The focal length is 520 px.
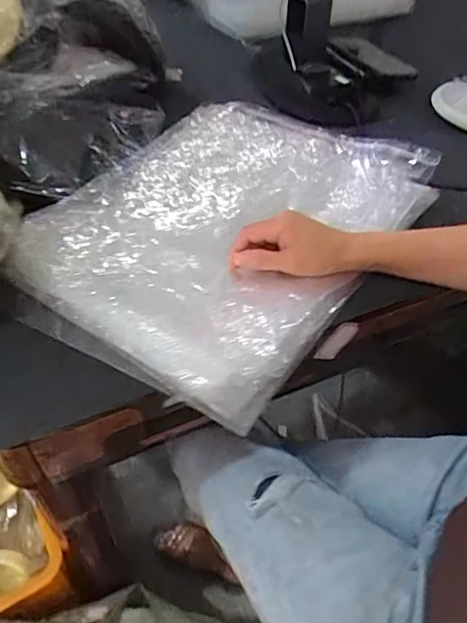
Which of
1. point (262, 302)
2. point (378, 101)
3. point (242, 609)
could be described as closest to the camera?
point (262, 302)

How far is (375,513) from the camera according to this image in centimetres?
58.3

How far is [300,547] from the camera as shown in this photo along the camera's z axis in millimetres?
532

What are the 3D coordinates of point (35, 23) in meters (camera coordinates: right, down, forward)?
(-0.227, -0.330, 0.592)

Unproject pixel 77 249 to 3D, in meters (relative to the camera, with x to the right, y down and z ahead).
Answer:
(-0.156, -0.062, 0.518)

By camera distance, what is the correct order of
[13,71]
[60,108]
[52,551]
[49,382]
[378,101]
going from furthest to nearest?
[378,101] → [52,551] → [60,108] → [13,71] → [49,382]

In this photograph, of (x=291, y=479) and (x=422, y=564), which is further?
(x=291, y=479)

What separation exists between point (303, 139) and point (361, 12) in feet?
2.442

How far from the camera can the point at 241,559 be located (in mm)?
557

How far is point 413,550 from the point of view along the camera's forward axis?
20.91 inches

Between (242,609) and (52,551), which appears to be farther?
(242,609)

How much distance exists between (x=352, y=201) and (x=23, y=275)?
14.23 inches

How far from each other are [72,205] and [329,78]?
1.647 ft

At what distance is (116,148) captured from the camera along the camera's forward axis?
0.629 m

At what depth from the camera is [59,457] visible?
495 mm

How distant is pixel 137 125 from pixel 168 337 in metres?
0.357

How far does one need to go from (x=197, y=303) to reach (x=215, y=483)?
232 millimetres

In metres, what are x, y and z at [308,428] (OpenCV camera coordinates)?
(0.185, 0.290, 1.297)

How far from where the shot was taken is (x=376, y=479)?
23.95 inches

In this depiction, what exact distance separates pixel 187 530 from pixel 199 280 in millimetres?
780

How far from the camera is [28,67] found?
57.2 cm

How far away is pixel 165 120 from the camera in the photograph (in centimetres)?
70.7

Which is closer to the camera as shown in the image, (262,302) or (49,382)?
(49,382)
